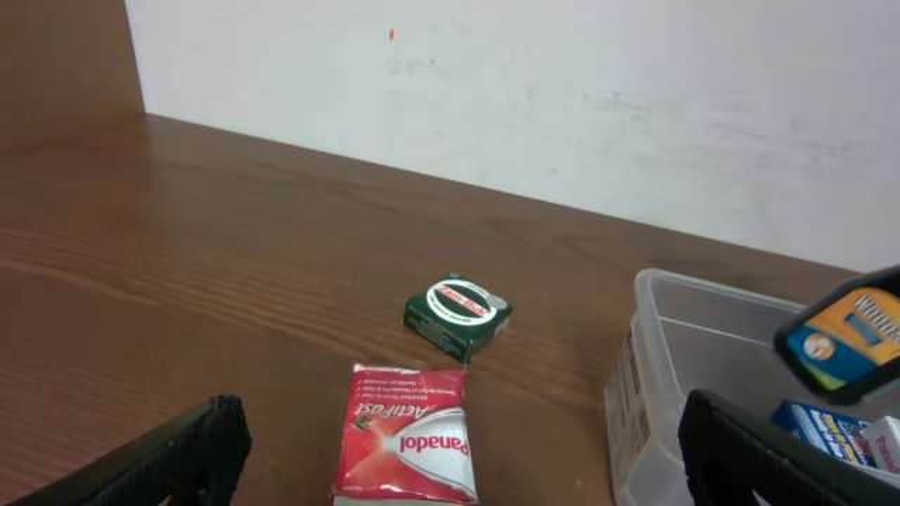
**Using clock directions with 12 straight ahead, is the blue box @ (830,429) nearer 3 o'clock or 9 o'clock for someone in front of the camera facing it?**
9 o'clock

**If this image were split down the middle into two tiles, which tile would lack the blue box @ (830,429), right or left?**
left

